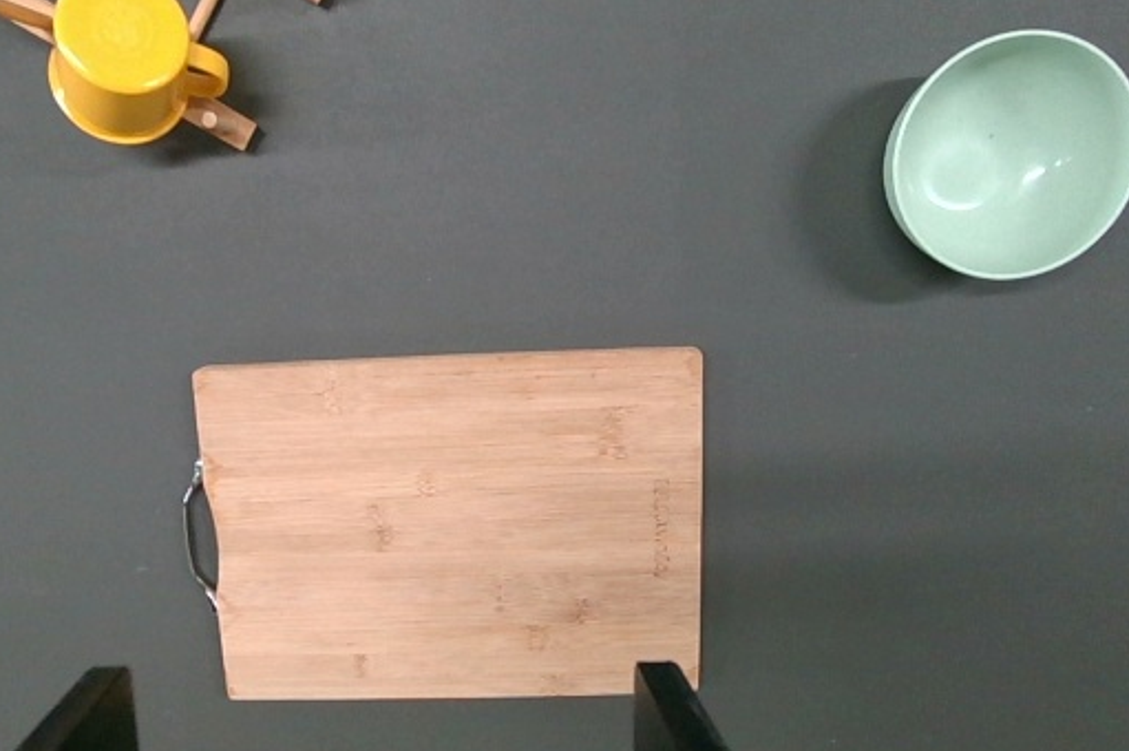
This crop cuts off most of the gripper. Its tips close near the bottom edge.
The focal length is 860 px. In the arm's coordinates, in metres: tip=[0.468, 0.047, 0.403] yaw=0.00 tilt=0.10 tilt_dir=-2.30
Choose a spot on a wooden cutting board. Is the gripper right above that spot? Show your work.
Wooden cutting board: pixel (447, 522)
Where the gripper would land: (467, 392)
Offset right in the picture: about -0.014 m
Offset up in the picture: about -0.088 m
Picture right, in the arm's axes = (cos(yaw), sin(yaw)) = (cos(0.00), sin(0.00)) = (1.000, 0.000)
Picture up, in the arm's axes = (-sin(yaw), cos(yaw)) = (0.000, 1.000)
Move = offset right * picture right + offset up * picture up = -0.014 * (1.000, 0.000) + (-0.088) * (0.000, 1.000) = (-0.014, -0.088) m
New position = tip + move = (0.468, 0.047) + (-0.014, -0.088) = (0.454, -0.041) m
Distance to move = sqrt((-0.014)^2 + (-0.088)^2) = 0.089 m
Lined up (within 0.02 m)? 0.089 >= 0.02, so no
